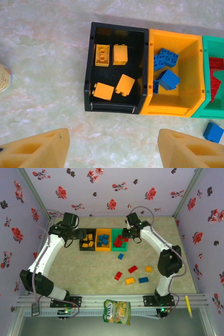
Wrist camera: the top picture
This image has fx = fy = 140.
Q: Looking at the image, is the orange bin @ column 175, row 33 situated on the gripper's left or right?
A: right
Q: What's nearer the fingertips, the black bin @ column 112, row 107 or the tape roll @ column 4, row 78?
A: the black bin
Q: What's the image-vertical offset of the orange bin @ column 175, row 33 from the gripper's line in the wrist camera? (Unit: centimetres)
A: up by 2.4 centimeters
